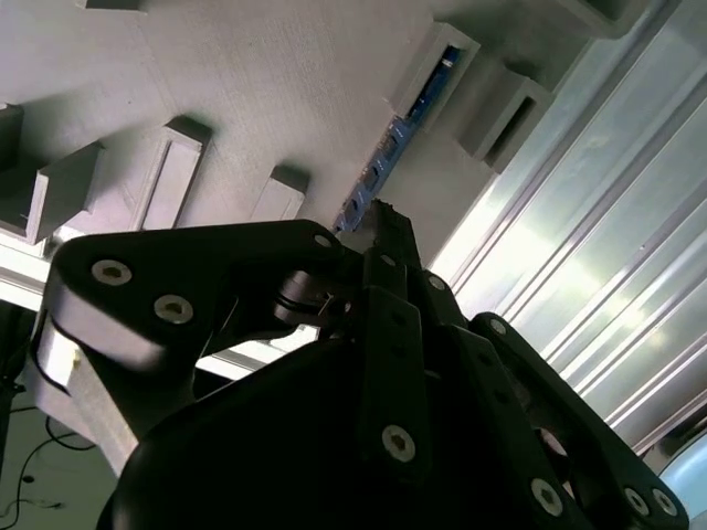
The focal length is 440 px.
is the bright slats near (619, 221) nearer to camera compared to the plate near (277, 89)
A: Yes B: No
B
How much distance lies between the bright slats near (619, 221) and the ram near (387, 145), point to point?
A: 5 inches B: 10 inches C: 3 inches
A
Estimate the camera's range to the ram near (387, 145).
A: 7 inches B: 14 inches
A
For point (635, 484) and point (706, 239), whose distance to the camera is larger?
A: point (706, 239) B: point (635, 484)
A
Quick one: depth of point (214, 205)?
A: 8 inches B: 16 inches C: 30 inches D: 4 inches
A
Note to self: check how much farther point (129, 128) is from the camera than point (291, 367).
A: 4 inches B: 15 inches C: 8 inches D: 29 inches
A
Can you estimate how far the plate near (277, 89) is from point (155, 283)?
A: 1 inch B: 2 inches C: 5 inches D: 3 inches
C
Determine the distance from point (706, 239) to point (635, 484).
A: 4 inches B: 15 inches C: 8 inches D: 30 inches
C
